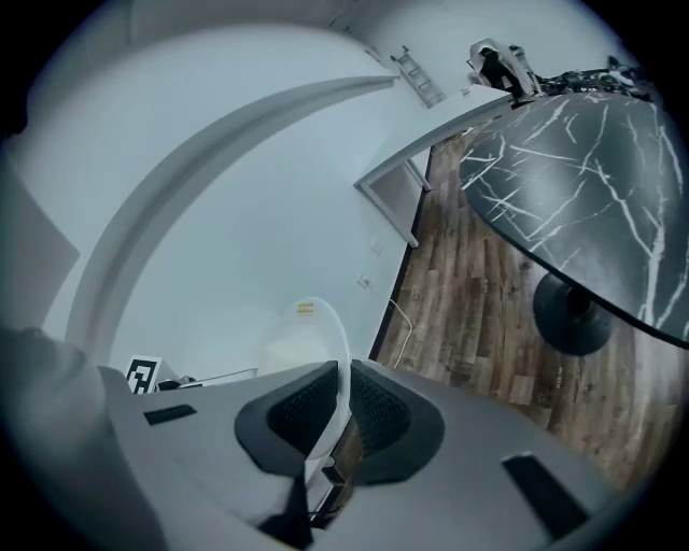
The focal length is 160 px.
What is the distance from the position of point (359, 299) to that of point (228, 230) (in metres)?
0.77

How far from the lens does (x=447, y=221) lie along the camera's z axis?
1204 mm

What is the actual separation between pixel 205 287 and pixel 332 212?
74.4cm

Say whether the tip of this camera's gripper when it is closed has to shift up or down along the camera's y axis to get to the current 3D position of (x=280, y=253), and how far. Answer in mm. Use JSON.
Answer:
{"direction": "up", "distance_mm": 171}

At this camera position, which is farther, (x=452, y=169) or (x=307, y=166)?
(x=452, y=169)

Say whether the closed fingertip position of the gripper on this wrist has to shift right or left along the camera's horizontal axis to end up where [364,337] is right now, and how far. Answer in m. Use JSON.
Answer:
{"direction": "right", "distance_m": 0.124}

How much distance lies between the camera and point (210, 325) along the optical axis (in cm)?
52.8

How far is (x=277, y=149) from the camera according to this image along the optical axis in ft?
2.37

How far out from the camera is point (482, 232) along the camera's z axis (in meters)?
0.90

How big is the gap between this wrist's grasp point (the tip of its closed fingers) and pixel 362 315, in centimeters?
89.2

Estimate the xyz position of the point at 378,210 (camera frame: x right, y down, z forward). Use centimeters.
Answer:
(24.5, -51.0, 114.6)

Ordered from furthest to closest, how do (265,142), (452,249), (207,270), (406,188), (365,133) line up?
(406,188) → (365,133) → (452,249) → (265,142) → (207,270)

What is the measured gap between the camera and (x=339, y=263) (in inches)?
35.89

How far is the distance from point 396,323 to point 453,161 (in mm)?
2094

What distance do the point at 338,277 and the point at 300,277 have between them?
21.7 cm

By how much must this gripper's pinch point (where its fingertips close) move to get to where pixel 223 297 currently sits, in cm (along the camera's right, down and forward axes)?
(-48.9, 2.4, 46.2)

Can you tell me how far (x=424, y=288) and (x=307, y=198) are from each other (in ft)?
3.07

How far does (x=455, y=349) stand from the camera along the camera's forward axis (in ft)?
2.28

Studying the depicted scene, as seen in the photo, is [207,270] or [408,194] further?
[408,194]

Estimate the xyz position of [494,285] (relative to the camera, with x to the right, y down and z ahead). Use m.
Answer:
(0.810, 0.038, 0.699)

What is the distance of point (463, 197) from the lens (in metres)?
1.18

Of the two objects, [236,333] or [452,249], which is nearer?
[236,333]

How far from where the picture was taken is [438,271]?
1037 mm

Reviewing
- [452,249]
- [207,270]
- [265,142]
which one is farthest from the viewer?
[452,249]

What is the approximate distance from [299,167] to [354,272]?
0.70 meters

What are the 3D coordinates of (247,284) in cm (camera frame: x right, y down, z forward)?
(-41.8, 2.5, 62.9)

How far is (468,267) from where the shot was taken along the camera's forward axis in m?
0.88
